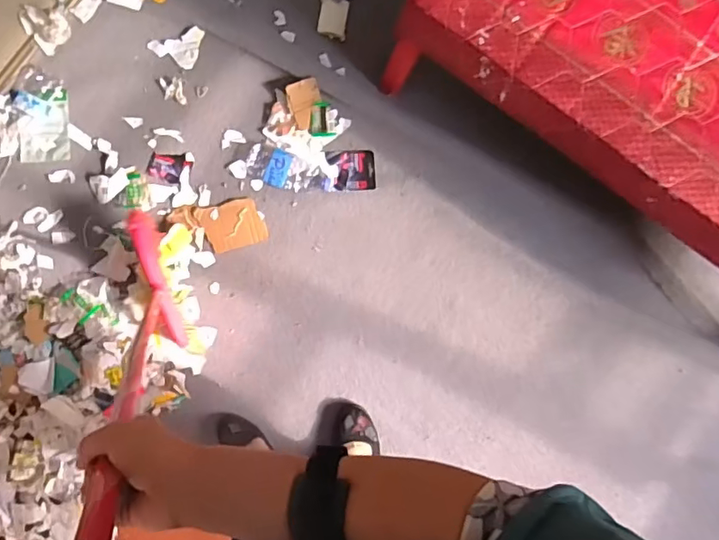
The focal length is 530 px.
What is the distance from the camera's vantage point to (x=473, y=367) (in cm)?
128.7

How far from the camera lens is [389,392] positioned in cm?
125.9

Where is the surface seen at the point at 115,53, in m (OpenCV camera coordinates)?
(-0.585, -0.519, 1.183)

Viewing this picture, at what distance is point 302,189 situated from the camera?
124.0cm

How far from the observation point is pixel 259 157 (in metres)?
1.225

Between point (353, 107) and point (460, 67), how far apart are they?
0.337 meters

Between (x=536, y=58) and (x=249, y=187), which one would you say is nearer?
(x=536, y=58)

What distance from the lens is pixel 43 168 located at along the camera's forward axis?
1129 mm

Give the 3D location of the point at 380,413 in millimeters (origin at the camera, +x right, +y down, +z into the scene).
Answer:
(42, 333, 1249)

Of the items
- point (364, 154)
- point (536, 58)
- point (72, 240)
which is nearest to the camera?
point (536, 58)

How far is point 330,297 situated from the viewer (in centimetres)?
124.9

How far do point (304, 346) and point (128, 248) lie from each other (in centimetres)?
46.4

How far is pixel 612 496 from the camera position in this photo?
1.237m

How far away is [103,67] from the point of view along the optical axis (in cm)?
117.5

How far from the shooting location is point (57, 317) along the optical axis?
1095mm

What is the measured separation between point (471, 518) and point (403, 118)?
114.5 centimetres

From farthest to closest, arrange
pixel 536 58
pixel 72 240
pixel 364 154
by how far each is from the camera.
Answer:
pixel 364 154, pixel 72 240, pixel 536 58

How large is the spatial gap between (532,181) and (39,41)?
122.2 centimetres

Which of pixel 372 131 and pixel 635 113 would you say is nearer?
pixel 635 113

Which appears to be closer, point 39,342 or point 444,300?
point 39,342

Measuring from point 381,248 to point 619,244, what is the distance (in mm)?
565

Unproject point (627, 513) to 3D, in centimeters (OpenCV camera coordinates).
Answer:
(56.1, 52.1, 123.2)

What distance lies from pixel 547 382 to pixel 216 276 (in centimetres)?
80.6
